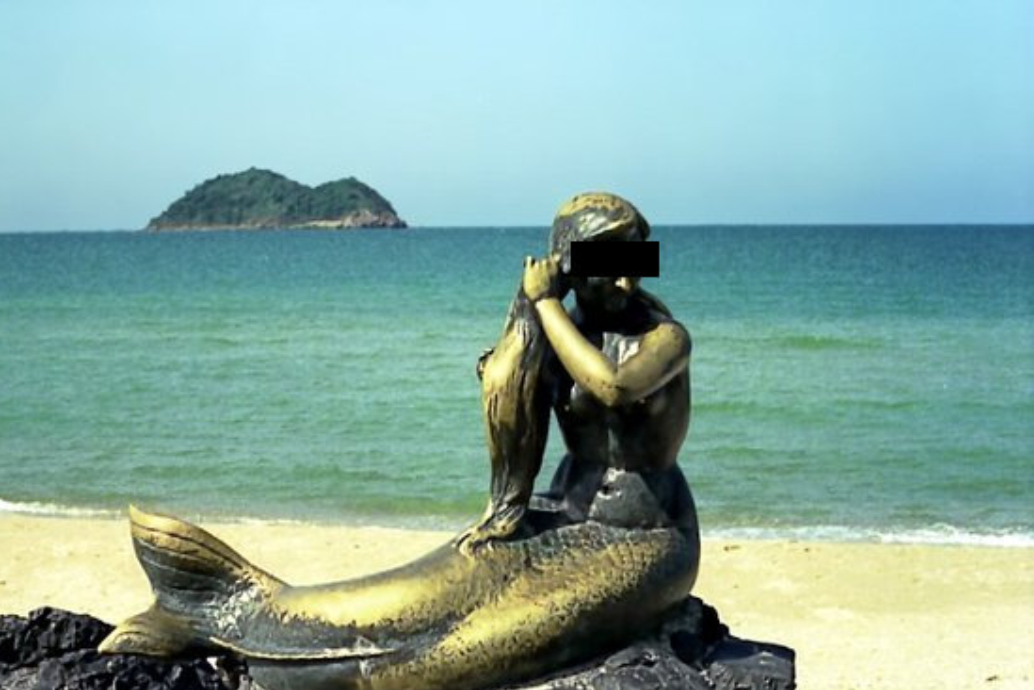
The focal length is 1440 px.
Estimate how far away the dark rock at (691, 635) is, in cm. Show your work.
Edges: (672, 651), (716, 610)
True span ≈ 19.9 cm
Apparent span = √((716 - 672)² + (651 - 610)²) = 60 px
Depth = focal length · true span / apparent span = 1440 · 19.9 / 60 = 477.6 cm
